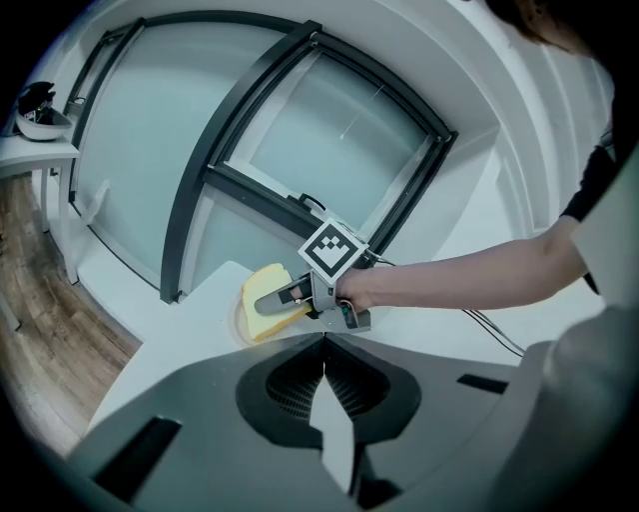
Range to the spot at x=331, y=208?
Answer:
67.3 centimeters
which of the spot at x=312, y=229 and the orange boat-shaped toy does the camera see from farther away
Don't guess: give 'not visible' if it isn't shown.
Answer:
not visible
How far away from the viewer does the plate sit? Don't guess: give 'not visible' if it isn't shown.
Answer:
23.0 centimeters
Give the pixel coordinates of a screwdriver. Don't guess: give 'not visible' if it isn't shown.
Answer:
not visible
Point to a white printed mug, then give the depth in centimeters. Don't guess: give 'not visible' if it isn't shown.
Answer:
not visible
